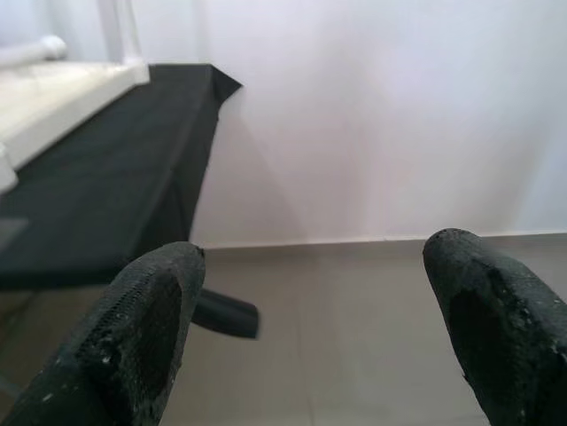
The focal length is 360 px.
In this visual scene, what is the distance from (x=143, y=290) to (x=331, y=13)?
3.013ft

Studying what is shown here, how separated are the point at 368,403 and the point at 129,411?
3.016ft

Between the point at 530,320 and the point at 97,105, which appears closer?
the point at 530,320

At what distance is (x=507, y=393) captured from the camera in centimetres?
6.6

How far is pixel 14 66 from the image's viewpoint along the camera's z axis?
691 millimetres

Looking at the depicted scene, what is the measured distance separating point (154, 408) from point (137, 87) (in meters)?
0.78

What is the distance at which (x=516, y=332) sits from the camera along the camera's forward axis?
0.06m

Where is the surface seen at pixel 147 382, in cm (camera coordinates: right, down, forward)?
(-2.6, 3.3, 6.8)

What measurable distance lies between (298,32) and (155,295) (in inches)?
35.77

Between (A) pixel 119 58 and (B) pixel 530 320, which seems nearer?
(B) pixel 530 320

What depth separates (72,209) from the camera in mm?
342

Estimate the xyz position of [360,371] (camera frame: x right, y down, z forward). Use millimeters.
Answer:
(192, 408, 903)

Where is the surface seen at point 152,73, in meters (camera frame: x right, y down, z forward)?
(-0.302, -0.312, 0.827)

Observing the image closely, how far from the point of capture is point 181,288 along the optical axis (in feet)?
0.27

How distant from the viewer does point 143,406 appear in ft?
0.22

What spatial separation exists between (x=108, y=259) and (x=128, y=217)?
0.198 ft

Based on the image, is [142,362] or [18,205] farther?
[18,205]

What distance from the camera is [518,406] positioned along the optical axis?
0.06 meters

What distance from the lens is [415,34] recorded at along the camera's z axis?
2.889 feet

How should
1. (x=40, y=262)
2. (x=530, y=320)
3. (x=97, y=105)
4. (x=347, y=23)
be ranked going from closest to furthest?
(x=530, y=320) → (x=40, y=262) → (x=97, y=105) → (x=347, y=23)

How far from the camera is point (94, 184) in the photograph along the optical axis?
0.39 m

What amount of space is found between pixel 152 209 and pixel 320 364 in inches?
28.70

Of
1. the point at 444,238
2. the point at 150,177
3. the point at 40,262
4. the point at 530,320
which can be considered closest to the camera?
the point at 530,320
